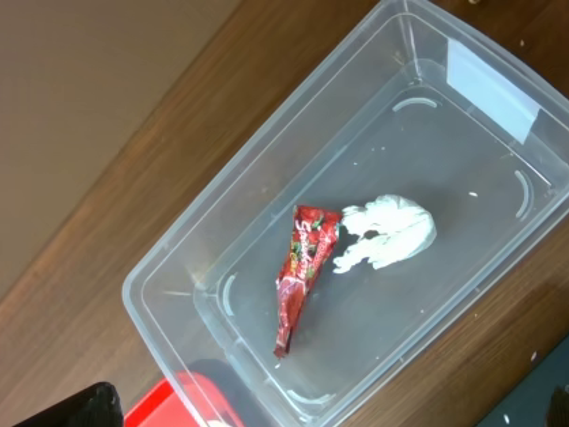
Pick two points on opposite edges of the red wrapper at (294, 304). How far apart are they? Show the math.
Physical size ~ 13.3 cm
Endpoints: (282, 356), (319, 210)
Size in the image = sqrt((319 - 282)**2 + (356 - 210)**2) = 151 px
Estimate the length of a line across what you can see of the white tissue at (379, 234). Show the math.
Physical size ~ 5.3 cm
Endpoints: (369, 203), (390, 264)
Size in the image = sqrt((390 - 369)**2 + (264 - 203)**2) = 65 px
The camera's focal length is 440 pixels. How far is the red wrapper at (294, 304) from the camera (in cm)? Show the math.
Depth = focal length * physical size / size in the image = 440 * 13.3 / 151 = 38.8 cm
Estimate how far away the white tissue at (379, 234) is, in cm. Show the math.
Depth = focal length * physical size / size in the image = 440 * 5.3 / 65 = 35.9 cm
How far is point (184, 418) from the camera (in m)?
0.425
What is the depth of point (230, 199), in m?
0.358
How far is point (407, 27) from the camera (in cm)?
32.6
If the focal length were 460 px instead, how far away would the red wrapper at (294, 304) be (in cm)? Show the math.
Depth = focal length * physical size / size in the image = 460 * 13.3 / 151 = 40.5 cm
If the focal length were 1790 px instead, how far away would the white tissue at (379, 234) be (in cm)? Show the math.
Depth = focal length * physical size / size in the image = 1790 * 5.3 / 65 = 146.0 cm
